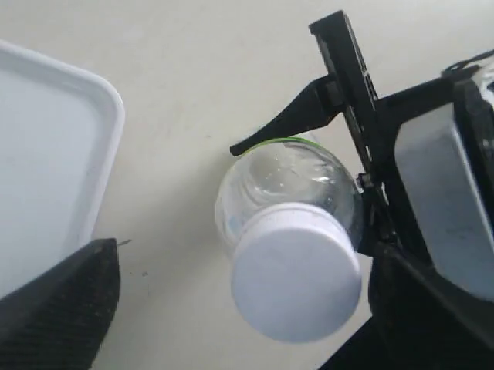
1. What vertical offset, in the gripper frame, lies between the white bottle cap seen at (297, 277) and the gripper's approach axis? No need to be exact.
4 millimetres down
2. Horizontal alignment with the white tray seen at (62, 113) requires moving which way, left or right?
left
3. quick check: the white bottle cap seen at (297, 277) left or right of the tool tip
right
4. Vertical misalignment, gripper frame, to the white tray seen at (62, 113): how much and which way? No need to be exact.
6 millimetres up
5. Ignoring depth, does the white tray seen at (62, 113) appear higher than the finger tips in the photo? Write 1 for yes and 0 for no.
1
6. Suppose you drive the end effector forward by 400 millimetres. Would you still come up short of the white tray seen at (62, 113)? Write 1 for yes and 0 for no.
0
